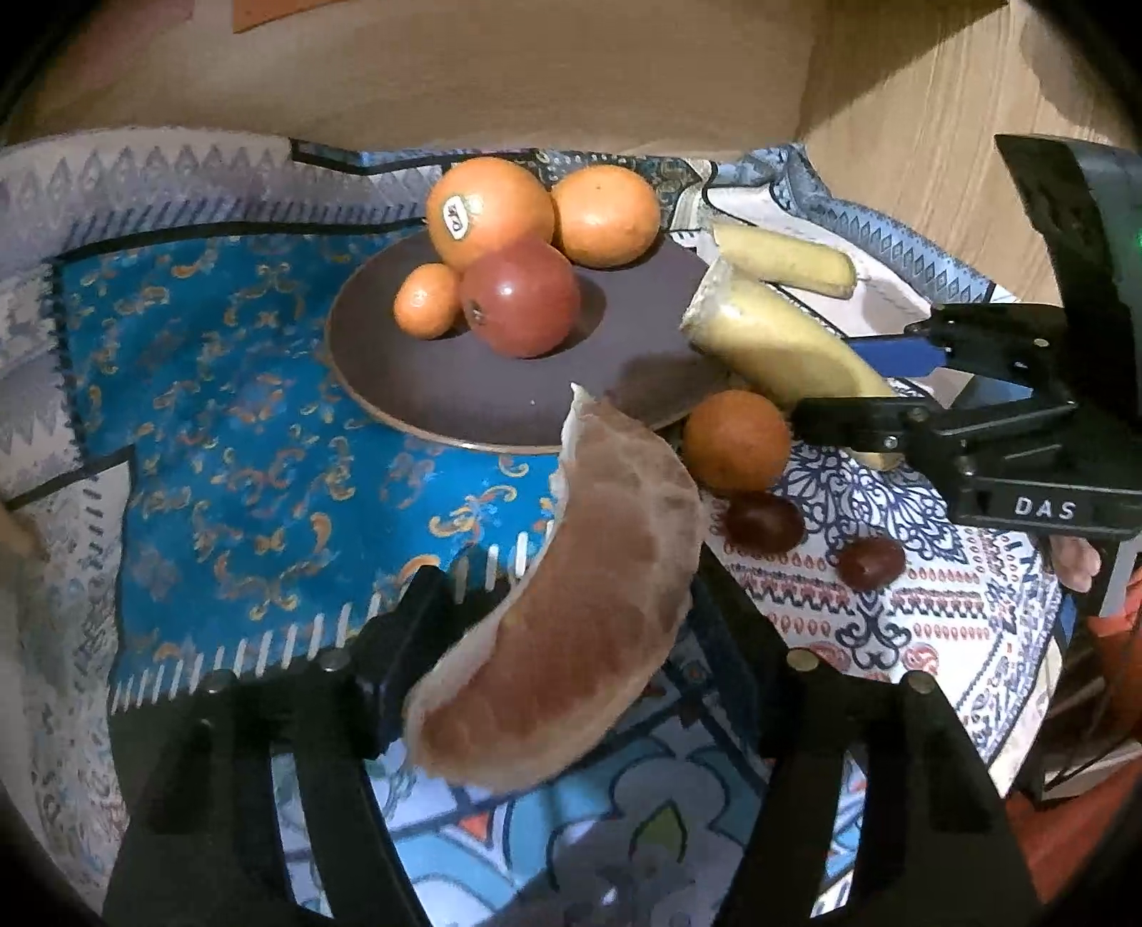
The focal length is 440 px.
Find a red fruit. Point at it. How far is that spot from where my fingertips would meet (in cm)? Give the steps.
Where the fingertips would meet: at (570, 574), depth ≈ 13.1 cm
Red fruit: at (521, 291), depth ≈ 15.5 cm
Ahead = object depth - fingertip depth = 15.5 - 13.1 = 2.4 cm
Right of the fingertips ≈ -1.8 cm
Down from the fingertips ≈ -9.8 cm
Straight-line distance = √(ahead² + right² + down²) = √(2.4² + (-1.8)² + (-9.8)²) = 10.2 cm
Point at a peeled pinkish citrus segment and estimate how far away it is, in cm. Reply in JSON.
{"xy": [533, 687], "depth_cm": 7.7}
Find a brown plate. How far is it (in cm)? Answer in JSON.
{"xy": [454, 391], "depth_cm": 16.6}
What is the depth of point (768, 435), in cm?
12.9
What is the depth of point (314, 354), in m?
0.180
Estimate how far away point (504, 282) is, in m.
0.154
